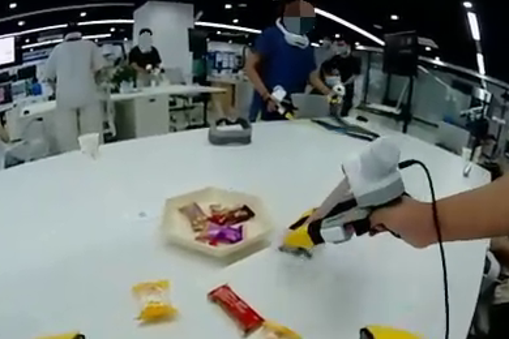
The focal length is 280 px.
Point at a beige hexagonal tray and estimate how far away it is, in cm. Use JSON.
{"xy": [176, 227], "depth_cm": 51.0}
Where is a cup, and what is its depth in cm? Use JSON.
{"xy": [89, 142], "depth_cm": 82.5}
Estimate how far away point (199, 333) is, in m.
0.316
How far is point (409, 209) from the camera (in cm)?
27.6
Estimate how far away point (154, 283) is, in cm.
37.4
